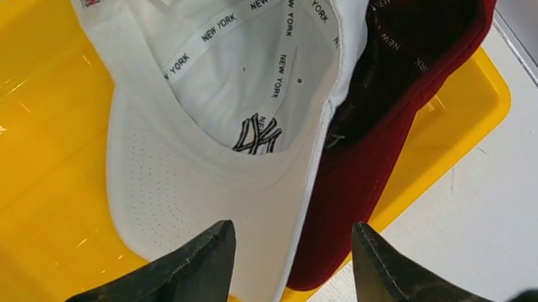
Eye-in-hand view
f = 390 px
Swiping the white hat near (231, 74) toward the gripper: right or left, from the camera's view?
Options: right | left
right
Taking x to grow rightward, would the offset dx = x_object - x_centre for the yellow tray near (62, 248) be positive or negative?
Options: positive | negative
negative
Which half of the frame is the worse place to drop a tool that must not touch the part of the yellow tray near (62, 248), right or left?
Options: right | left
left
